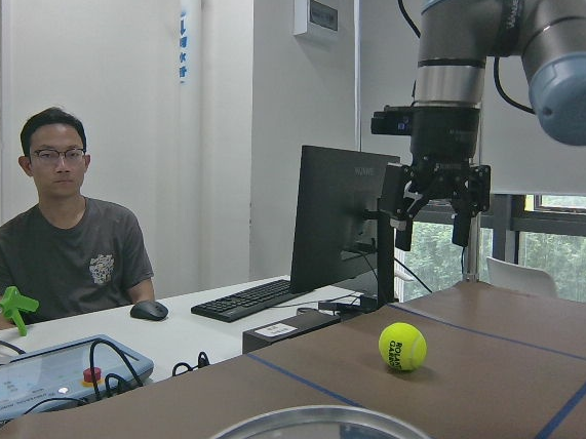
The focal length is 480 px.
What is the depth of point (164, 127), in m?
2.63
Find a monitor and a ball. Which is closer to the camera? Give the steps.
Monitor: pixel (344, 238), depth ≈ 114.9 cm
Ball: pixel (401, 344), depth ≈ 69.0 cm
Depths: 69.0 < 114.9
Closer to the camera: ball
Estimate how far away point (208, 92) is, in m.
2.52
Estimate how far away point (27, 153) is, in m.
1.39
